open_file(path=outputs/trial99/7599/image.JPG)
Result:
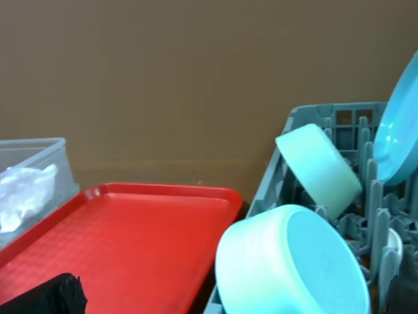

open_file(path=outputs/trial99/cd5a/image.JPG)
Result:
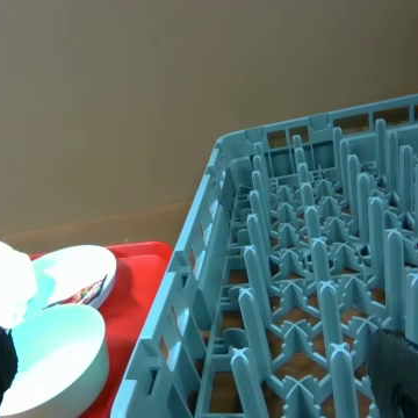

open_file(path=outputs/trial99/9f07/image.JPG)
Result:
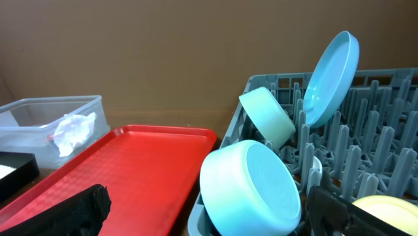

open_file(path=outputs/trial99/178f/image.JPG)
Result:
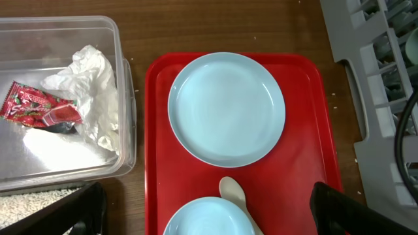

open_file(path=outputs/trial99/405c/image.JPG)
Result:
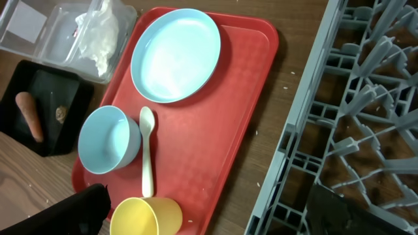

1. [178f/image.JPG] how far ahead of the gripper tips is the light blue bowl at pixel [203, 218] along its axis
13.3cm
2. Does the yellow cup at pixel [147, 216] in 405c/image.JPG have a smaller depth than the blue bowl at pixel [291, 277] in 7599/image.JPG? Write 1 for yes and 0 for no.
0
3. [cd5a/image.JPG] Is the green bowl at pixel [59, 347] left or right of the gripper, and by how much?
left by 12.7cm
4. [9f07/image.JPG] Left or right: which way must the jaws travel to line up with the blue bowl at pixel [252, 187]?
right
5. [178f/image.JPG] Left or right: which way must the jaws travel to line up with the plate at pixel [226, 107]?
right
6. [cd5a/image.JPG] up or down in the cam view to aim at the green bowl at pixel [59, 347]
down
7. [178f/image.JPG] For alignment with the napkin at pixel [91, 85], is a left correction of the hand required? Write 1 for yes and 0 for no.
1
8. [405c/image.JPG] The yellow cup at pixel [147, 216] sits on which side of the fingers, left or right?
left
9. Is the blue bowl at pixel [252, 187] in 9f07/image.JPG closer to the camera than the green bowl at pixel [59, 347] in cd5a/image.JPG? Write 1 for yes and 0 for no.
1
